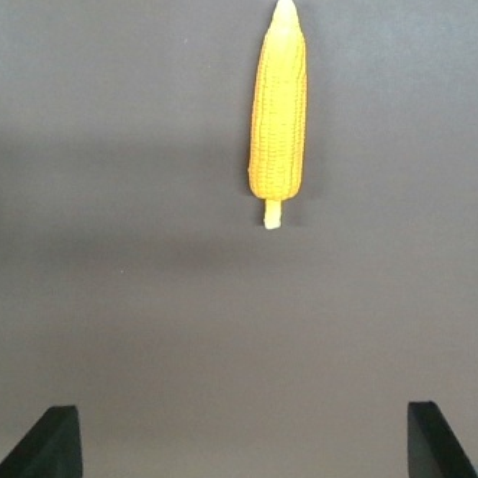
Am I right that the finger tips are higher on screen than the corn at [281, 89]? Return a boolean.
False.

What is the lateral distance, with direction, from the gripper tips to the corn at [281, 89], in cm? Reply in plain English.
The lateral move that lines the hand up with the corn at [281, 89] is 1.3 cm right.

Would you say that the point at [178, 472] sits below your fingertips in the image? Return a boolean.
True.

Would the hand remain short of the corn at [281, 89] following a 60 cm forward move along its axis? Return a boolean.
False

